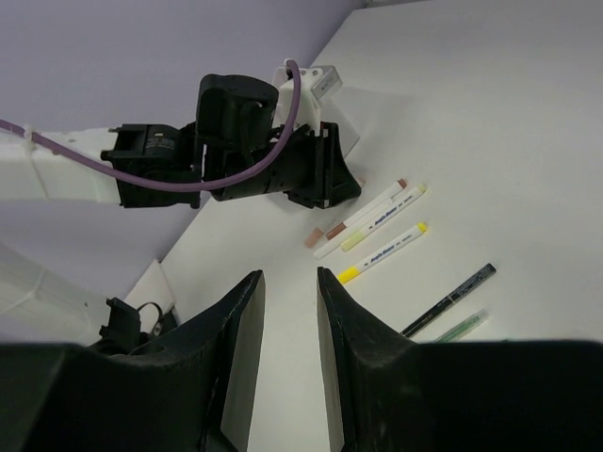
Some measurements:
The surface at (416, 53) — depth? I need it in cm.
Answer: 57.3 cm
Which of the surface at (277, 198) and the surface at (264, 363) is at the greater distance from the camera?
Answer: The surface at (277, 198)
Does the camera see the surface at (14, 306) at a greater distance than the surface at (50, 109)?
Answer: Nope
Identify whichever of the surface at (335, 160) and the surface at (161, 188) lies farther from the camera.
Answer: The surface at (335, 160)
